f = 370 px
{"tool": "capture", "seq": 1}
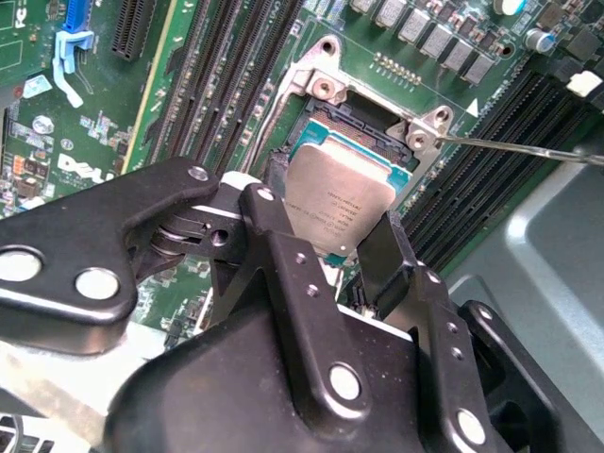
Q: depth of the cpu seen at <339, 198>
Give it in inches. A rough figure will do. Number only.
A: 6
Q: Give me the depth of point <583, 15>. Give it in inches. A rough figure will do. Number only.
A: 5
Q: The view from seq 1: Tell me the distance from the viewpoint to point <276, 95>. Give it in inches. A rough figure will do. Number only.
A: 6
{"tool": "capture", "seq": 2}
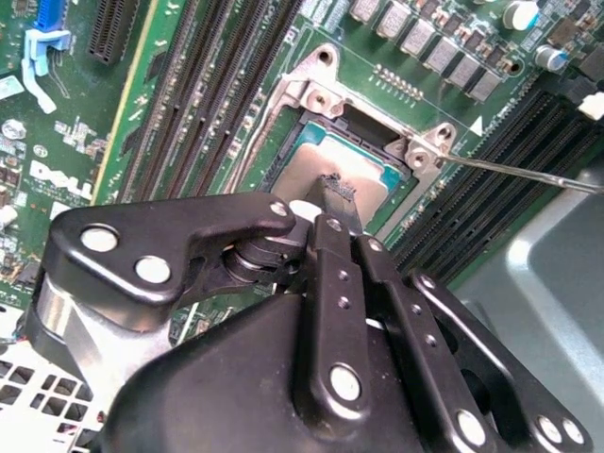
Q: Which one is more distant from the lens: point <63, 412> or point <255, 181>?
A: point <63, 412>
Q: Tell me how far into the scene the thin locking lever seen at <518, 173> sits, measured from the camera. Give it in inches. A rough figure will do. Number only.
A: 4
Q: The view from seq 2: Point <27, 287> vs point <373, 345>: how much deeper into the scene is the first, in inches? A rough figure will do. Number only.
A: 4
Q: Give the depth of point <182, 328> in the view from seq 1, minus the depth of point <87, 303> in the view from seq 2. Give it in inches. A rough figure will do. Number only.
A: 7
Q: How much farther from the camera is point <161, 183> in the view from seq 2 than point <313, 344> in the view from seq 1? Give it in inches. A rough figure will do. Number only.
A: 4
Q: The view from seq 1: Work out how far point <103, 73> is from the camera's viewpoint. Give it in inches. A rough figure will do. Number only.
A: 6
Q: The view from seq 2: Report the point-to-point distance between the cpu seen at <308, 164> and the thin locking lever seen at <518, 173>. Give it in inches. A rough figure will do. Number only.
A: 3
